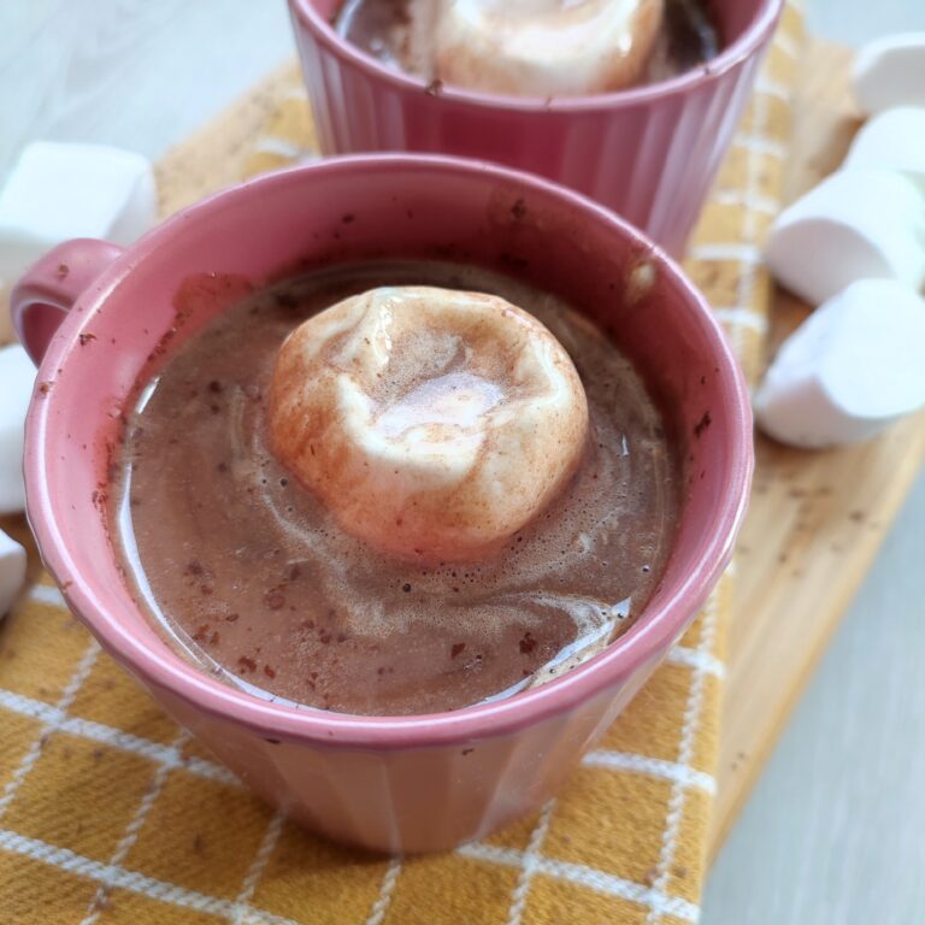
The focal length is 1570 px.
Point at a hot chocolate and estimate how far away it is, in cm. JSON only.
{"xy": [352, 589], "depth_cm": 20.8}
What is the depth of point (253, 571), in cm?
21.1
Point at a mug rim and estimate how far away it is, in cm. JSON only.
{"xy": [392, 726], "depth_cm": 17.6}
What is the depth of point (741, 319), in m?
0.284
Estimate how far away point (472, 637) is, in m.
0.204
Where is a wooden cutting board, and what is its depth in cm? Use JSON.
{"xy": [790, 488], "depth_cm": 27.0}
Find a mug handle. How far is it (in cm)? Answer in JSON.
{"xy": [56, 289], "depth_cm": 21.2}
